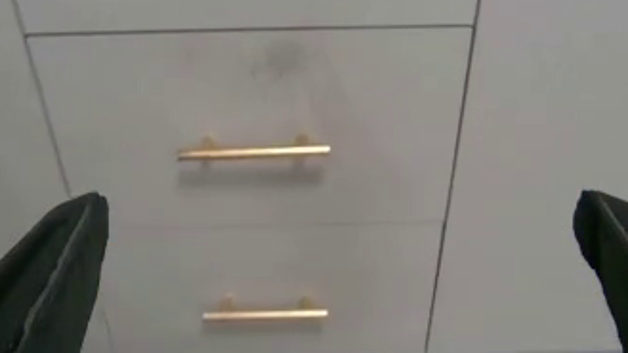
Q: I'd like the distance from the camera to the drawers at pixel (254, 90).
A: The drawers at pixel (254, 90) sit about 60.1 centimeters away.
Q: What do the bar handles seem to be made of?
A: Metal
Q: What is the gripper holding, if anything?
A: Nothing
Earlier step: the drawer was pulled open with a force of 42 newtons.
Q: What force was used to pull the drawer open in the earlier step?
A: 42 newtons
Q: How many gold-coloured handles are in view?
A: Two
